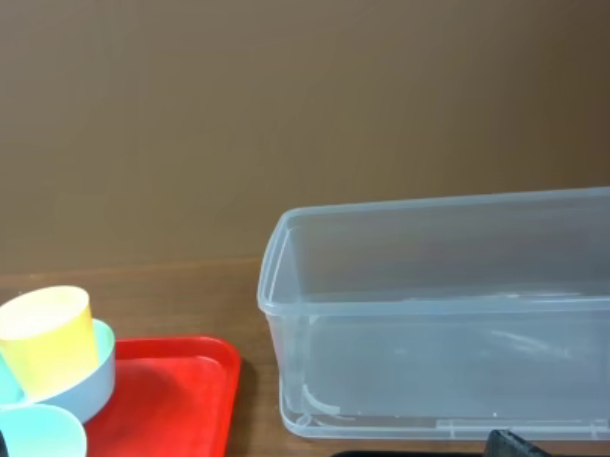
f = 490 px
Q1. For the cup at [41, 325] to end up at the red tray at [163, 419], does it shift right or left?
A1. Right

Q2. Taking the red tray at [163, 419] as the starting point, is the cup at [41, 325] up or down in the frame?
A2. Up

